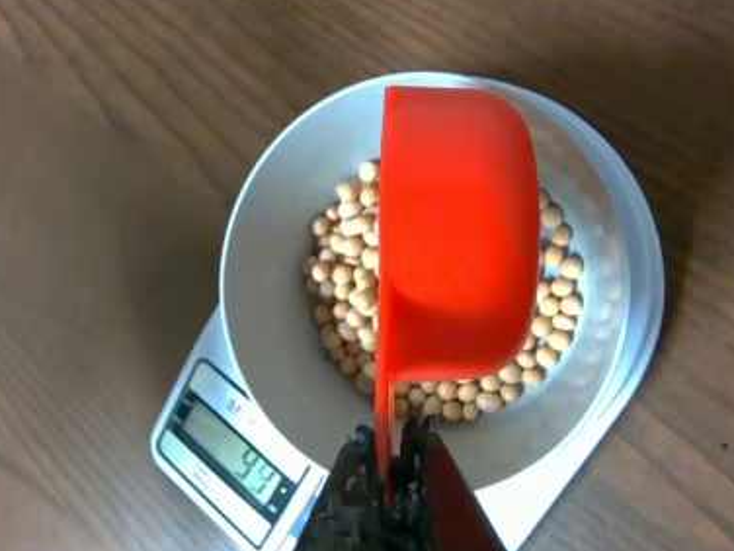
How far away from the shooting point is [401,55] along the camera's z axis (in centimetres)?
26.7

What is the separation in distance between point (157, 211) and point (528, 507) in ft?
0.707

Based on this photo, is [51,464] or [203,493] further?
[51,464]

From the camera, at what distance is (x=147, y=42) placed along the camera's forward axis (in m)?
0.318

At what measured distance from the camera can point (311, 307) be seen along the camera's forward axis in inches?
8.83

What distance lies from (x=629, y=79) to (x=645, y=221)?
0.063 m

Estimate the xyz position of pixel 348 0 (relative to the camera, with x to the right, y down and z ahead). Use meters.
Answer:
(-0.008, -0.121, 0.277)

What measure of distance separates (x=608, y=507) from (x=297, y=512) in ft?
0.397

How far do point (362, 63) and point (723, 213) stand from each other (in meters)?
0.156

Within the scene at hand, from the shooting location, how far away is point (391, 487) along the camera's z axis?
0.082m

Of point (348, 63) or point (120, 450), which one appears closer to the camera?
point (348, 63)

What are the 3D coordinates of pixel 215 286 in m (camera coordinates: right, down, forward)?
(-0.071, 0.005, 0.300)

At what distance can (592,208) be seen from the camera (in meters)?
0.174

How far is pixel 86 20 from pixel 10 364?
190mm

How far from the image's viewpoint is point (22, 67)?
1.147ft

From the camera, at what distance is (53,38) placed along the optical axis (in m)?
0.341

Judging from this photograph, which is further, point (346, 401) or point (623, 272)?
point (346, 401)

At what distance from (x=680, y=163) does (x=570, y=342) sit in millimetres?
84

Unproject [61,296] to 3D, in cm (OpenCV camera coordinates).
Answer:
(-16.1, 1.1, 33.6)

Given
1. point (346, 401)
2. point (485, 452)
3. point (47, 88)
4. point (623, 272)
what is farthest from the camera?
point (47, 88)

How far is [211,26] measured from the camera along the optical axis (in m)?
0.304

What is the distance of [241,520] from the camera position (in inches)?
10.83

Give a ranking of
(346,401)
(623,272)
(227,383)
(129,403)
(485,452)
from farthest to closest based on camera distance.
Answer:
(129,403) > (227,383) > (346,401) > (485,452) > (623,272)
